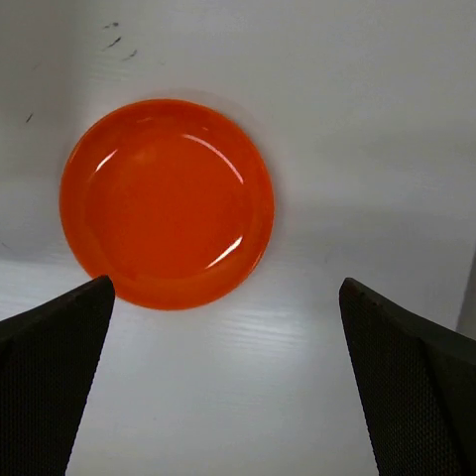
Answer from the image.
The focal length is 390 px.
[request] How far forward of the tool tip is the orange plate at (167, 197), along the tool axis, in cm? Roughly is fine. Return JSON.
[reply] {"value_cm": 12}
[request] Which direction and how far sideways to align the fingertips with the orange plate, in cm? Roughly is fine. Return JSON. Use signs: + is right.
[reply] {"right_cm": -5}
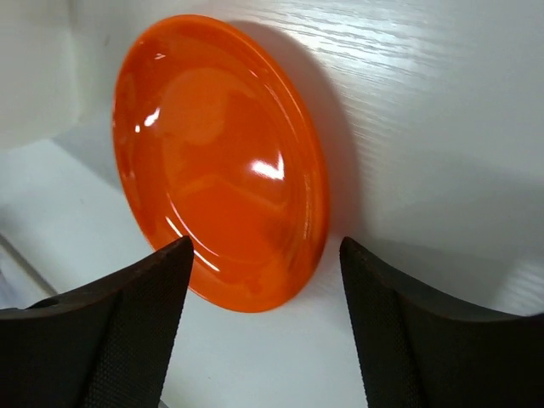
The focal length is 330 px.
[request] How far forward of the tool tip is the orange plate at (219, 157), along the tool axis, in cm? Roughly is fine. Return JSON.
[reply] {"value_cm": 4}
